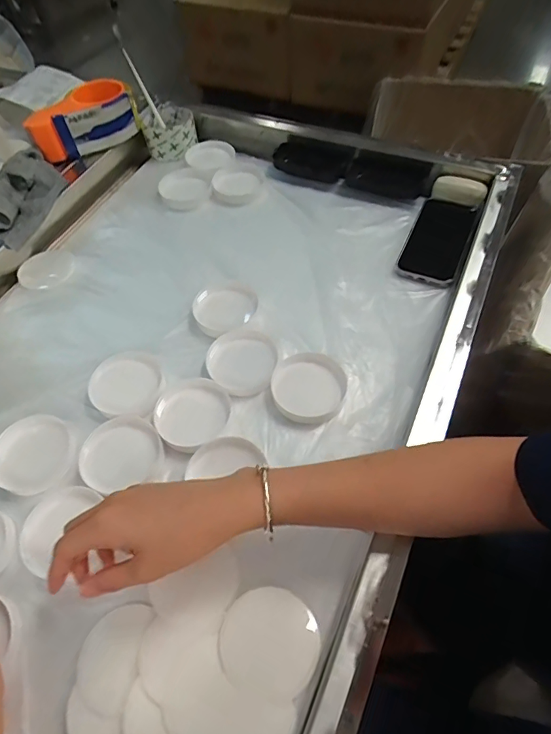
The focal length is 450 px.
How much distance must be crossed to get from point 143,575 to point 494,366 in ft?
1.217

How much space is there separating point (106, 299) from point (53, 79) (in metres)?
0.492

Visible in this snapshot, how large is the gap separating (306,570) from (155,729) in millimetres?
151

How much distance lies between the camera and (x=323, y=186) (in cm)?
67.1

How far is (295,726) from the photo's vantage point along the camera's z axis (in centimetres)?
32.1

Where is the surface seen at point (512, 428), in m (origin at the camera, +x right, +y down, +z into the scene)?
(0.249, 0.065, 0.474)

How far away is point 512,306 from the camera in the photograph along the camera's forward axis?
46.6 centimetres

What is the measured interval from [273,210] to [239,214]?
4.9cm

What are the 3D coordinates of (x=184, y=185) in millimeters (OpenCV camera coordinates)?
(-135, -269, 671)

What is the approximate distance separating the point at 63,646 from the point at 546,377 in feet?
1.554

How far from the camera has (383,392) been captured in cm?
47.1

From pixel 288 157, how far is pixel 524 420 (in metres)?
0.495

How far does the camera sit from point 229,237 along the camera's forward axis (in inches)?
23.46

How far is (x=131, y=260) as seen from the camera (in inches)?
23.60

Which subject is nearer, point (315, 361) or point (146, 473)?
point (146, 473)

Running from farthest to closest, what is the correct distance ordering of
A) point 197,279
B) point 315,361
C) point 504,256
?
point 504,256 → point 197,279 → point 315,361

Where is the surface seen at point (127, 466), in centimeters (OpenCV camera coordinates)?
(-14.6, 9.8, 44.4)

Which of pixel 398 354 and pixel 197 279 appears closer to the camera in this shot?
pixel 398 354

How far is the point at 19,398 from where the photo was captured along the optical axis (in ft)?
1.622

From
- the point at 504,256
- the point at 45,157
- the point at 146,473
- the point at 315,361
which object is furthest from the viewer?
the point at 504,256

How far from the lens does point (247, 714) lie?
32.4cm

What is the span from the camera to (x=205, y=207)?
2.116 feet

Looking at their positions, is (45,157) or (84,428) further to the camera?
(45,157)
